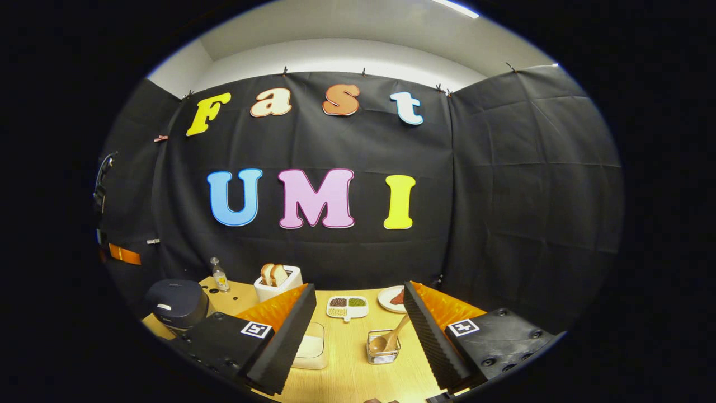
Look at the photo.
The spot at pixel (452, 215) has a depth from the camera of 103 centimeters.
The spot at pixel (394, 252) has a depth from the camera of 94 centimeters.
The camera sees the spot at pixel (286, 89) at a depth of 75 centimeters.
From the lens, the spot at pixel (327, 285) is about 85 centimeters away.
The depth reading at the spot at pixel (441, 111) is 106 centimeters.
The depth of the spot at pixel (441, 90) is 108 centimeters.
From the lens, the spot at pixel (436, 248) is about 102 centimeters away.
